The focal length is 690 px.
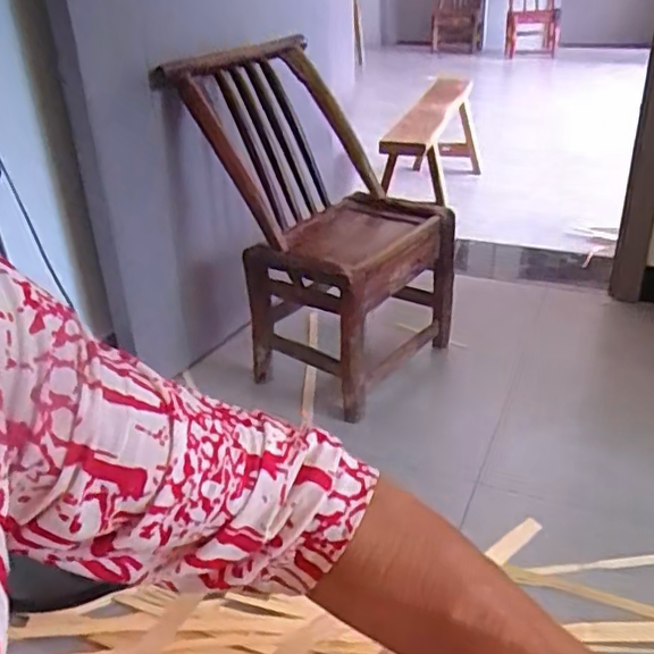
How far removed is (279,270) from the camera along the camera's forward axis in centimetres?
134.1

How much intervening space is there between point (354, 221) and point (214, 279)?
13.30 inches

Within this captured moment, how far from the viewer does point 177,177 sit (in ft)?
4.580

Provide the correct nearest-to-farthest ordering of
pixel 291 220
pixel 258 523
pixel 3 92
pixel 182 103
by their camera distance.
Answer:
pixel 258 523
pixel 3 92
pixel 182 103
pixel 291 220

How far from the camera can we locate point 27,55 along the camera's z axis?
1.159 metres

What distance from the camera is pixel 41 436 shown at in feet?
0.857

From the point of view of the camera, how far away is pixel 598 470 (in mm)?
1212

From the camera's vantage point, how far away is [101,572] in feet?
1.094

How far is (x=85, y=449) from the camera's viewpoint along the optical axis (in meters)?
0.269

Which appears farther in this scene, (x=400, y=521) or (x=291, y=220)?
(x=291, y=220)

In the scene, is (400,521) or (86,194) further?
(86,194)

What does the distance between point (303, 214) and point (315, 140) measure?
22.8 cm

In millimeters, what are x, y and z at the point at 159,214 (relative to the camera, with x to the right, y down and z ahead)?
(-357, -241, 1468)

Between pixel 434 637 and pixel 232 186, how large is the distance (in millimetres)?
1104

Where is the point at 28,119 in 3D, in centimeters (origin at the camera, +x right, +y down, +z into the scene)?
(-51.6, -35.9, 119.1)

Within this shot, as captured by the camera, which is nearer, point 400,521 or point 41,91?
point 400,521

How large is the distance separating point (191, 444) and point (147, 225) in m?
1.268

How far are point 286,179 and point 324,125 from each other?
0.195m

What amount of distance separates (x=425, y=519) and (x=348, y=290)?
2.910 feet

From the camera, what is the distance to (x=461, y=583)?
1.068 feet

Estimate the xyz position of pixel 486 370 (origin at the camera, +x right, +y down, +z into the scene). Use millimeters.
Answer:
(358, 98, 1543)

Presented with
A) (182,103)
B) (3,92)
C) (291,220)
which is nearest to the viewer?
(3,92)

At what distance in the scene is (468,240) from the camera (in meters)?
2.229
